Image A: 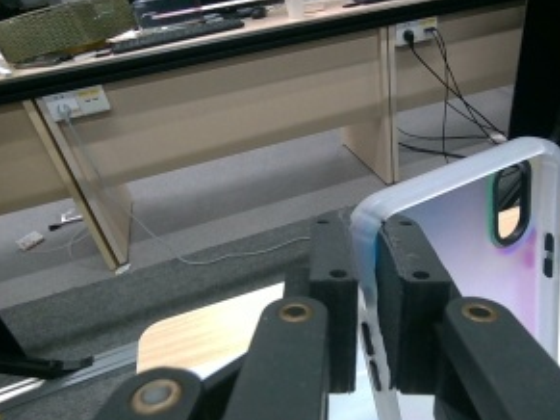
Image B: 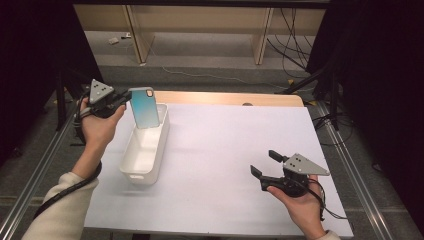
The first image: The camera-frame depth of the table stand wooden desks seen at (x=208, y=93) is 4.8 ft.
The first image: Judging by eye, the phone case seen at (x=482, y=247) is 0.4 ft from the camera.
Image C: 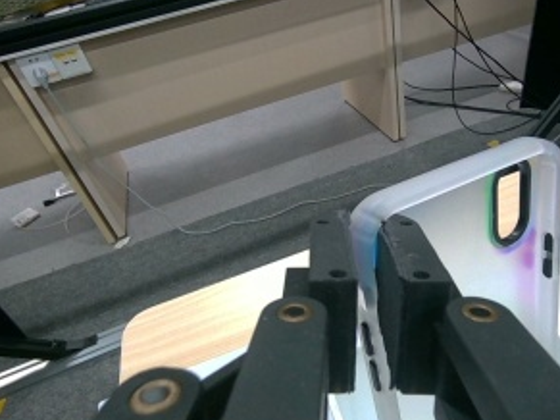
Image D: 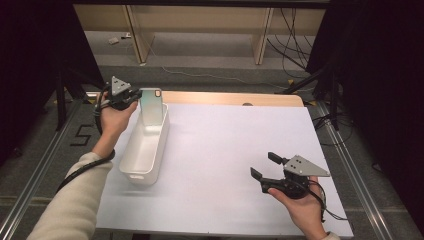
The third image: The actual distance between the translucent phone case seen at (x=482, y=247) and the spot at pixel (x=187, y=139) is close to 7.1 ft.
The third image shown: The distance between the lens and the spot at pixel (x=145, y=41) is 4.3 ft.
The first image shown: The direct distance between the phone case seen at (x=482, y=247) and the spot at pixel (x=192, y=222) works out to 5.8 ft.
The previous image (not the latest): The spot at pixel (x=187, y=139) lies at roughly 7.2 ft from the camera.
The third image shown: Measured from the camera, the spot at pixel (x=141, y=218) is 5.5 ft away.
